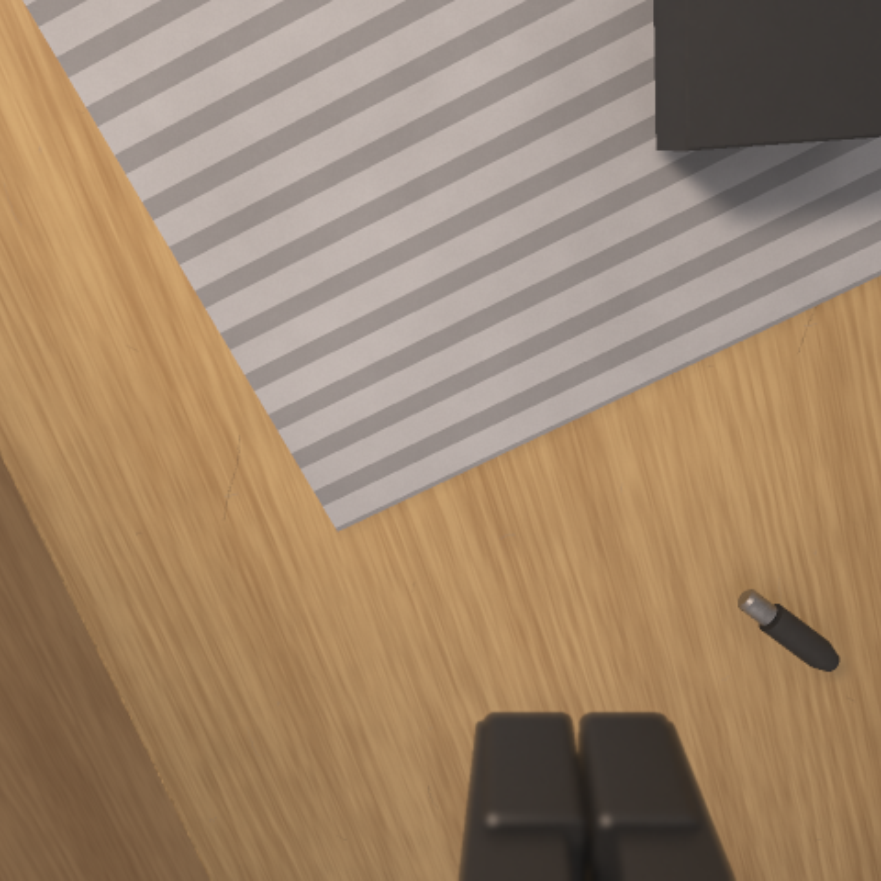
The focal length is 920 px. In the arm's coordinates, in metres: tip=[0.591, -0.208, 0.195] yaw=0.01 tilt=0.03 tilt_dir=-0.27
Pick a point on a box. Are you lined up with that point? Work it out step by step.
Box: pixel (779, 72)
Spot straight below the gripper: (501, 364)
Offset right in the image: about 0.075 m
Offset up in the image: about 0.094 m
Image right, in the arm's axes = (cos(yaw), sin(yaw)) = (cos(0.01), sin(0.01)) = (1.000, 0.010)
Image up, in the arm's axes = (-sin(yaw), cos(yaw)) = (-0.010, 1.000)
Move = offset right * image right + offset up * image up = 0.075 * (1.000, 0.010) + 0.094 * (-0.010, 1.000) = (0.074, 0.095) m
Goal = tip + move = (0.591, -0.208) + (0.074, 0.095) = (0.665, -0.113) m
Distance to move = sqrt(0.074^2 + 0.095^2) = 0.120 m
Lined up (within 0.02 m)? 0.120 >= 0.02, so no
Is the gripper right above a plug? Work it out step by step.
Plug: pixel (790, 632)
Spot straight below the gripper: (501, 364)
Offset right in the image: about 0.111 m
Offset up in the image: about -0.101 m
Image right, in the arm's axes = (cos(yaw), sin(yaw)) = (cos(0.01), sin(0.01)) = (1.000, 0.010)
Image up, in the arm's axes = (-sin(yaw), cos(yaw)) = (-0.010, 1.000)
Move = offset right * image right + offset up * image up = 0.111 * (1.000, 0.010) + (-0.101) * (-0.010, 1.000) = (0.112, -0.100) m
Goal = tip + move = (0.591, -0.208) + (0.112, -0.100) = (0.703, -0.308) m
Distance to move = sqrt(0.112^2 + (-0.100)^2) = 0.150 m
Lined up (within 0.02 m)? 0.150 >= 0.02, so no
